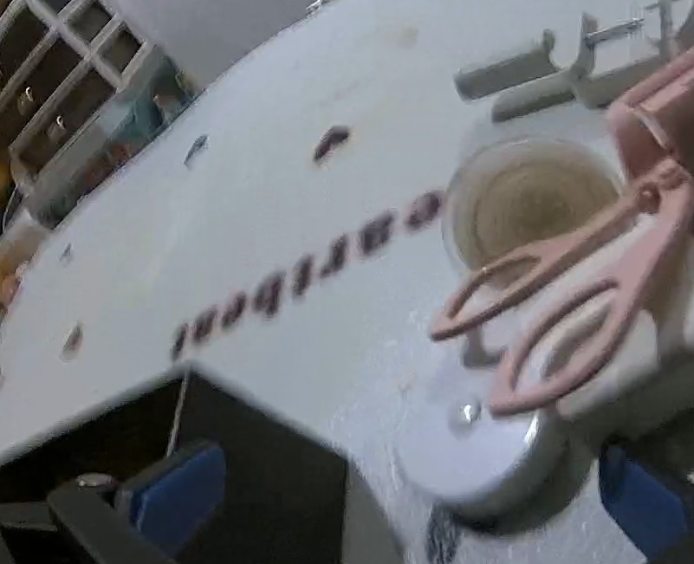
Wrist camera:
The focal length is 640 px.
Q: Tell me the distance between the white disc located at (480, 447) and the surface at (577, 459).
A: Best guess: 2.6 centimetres.
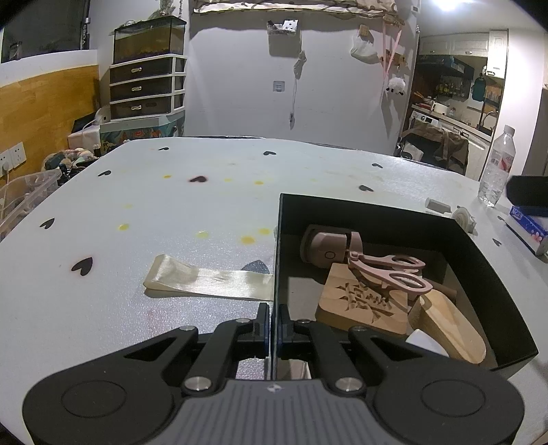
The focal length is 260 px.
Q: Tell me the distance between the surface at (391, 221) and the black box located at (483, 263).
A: Best guess: 10.6 centimetres.
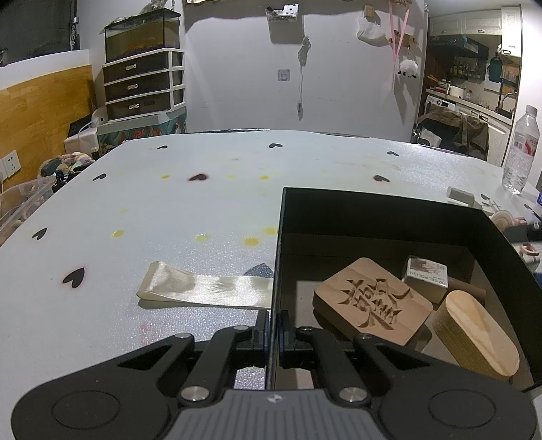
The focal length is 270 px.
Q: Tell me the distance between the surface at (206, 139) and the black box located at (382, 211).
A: Best guess: 47.5 centimetres.
